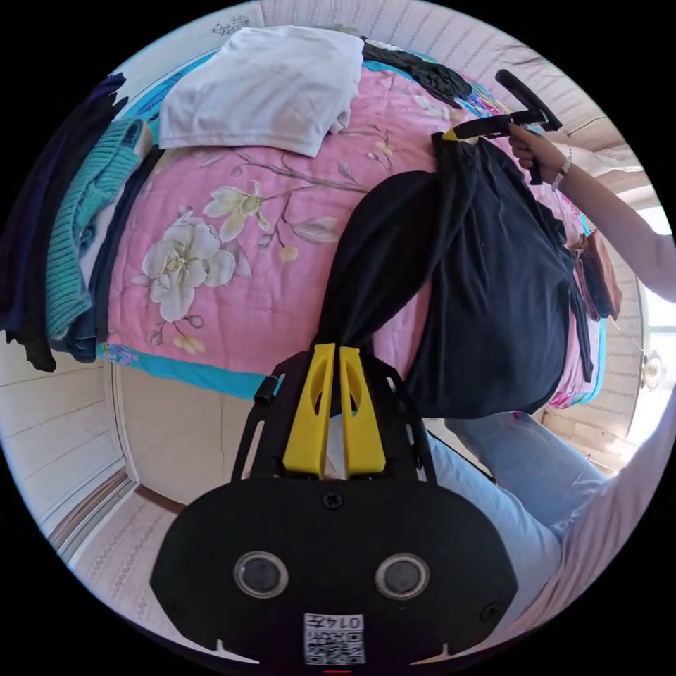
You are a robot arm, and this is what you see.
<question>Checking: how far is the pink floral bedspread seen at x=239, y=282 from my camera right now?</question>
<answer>The distance from the camera to the pink floral bedspread seen at x=239, y=282 is 19 cm.</answer>
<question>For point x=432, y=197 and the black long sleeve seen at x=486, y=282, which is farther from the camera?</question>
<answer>Of point x=432, y=197 and the black long sleeve seen at x=486, y=282, the camera is farther from the black long sleeve seen at x=486, y=282.</answer>
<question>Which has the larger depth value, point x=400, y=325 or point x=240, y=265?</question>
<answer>Between point x=240, y=265 and point x=400, y=325, the one that lies farther from the camera is point x=400, y=325.</answer>
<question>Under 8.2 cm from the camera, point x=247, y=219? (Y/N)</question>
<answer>N</answer>
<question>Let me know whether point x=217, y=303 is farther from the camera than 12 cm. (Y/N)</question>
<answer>Y</answer>
